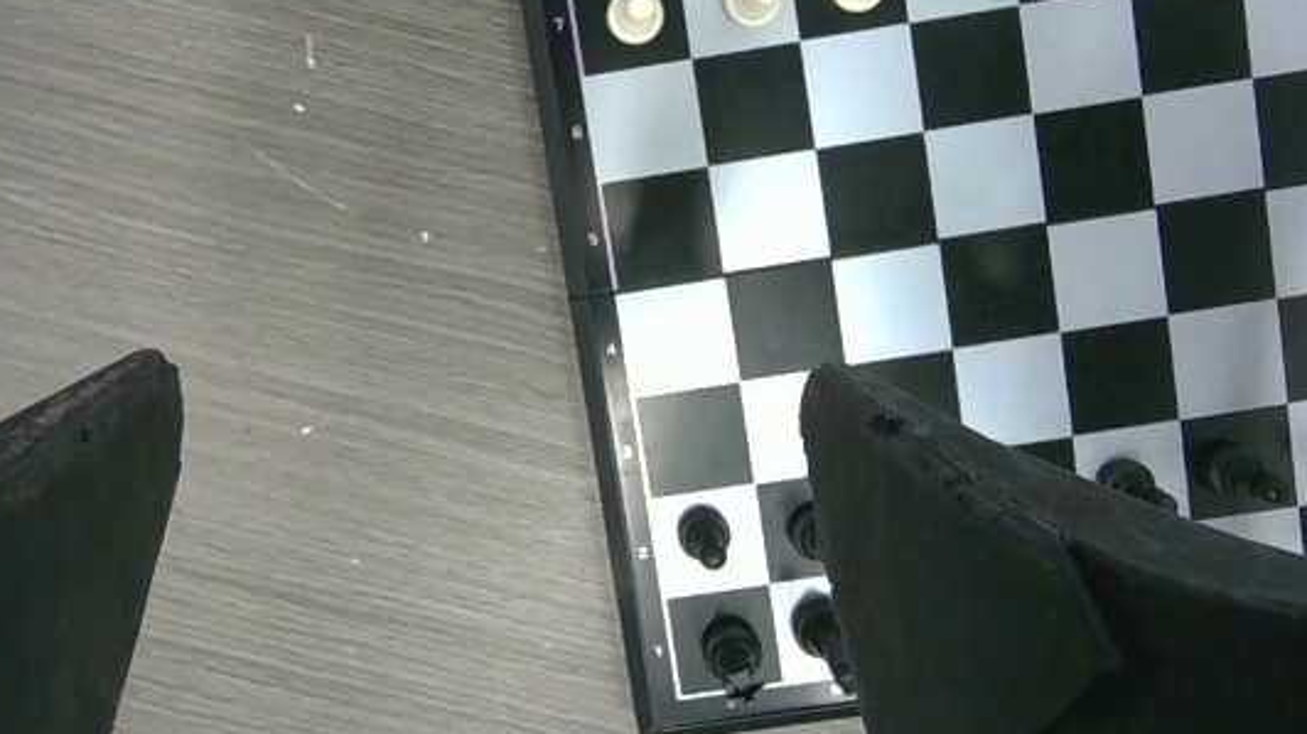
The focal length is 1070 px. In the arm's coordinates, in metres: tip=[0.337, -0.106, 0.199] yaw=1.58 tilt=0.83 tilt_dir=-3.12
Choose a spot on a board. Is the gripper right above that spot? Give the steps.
Board: pixel (1123, 195)
Going straight down, the gripper lands at: (502, 284)
Offset right in the picture: about 0.180 m
Offset up in the picture: about 0.028 m
Picture right, in the arm's axes = (cos(yaw), sin(yaw)) = (cos(1.58), sin(1.58)) = (-0.009, 1.000)
Picture up, in the arm's axes = (-sin(yaw), cos(yaw)) = (-1.000, -0.009)
Move = offset right * picture right + offset up * picture up = 0.180 * (-0.009, 1.000) + 0.028 * (-1.000, -0.009) = (-0.030, 0.180) m
New position = tip + move = (0.337, -0.106) + (-0.030, 0.180) = (0.307, 0.074) m
Distance to move = sqrt((-0.030)^2 + 0.180^2) = 0.182 m
Lined up (within 0.02 m)? 0.182 >= 0.02, so no
